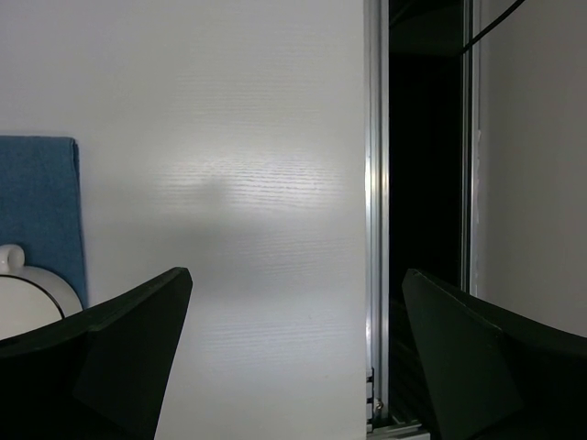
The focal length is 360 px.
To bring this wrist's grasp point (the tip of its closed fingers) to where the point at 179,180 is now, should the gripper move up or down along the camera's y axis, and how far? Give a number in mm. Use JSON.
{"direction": "up", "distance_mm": 68}

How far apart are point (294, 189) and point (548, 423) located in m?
0.351

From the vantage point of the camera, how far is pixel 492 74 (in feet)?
1.625

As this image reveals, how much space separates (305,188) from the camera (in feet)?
1.332

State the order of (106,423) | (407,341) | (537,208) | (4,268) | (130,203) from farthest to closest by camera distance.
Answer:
(407,341)
(537,208)
(130,203)
(4,268)
(106,423)

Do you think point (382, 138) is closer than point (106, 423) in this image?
No

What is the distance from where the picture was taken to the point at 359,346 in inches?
17.27

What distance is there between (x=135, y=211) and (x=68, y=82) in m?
0.137

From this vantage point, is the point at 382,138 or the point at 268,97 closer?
the point at 268,97

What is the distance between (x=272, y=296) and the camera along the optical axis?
40.9cm

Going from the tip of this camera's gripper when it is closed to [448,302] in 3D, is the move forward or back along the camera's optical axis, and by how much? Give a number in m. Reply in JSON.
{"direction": "back", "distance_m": 0.046}

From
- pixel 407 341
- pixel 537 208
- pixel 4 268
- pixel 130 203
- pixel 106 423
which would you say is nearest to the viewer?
pixel 106 423

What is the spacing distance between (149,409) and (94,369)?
1.48 inches

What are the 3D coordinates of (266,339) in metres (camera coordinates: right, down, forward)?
(-0.039, 0.132, 0.412)

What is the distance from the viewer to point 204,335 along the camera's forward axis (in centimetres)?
39.5

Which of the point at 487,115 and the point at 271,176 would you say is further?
the point at 487,115

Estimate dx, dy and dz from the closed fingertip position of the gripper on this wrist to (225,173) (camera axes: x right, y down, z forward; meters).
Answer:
(-0.077, -0.076, 0.236)

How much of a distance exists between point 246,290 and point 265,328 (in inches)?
2.00

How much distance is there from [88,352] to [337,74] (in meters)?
0.387

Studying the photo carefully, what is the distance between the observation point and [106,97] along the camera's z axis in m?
0.352

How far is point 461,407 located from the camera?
9.5 centimetres

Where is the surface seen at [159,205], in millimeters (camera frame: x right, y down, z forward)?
(-146, -19, 372)

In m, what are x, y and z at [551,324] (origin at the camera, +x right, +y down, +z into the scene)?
(0.308, 0.122, 0.437)

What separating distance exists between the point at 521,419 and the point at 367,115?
1.293 ft

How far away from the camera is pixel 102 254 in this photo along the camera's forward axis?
1.195 feet

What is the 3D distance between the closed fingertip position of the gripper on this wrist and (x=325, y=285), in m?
0.279

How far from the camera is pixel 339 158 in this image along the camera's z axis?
41.2cm
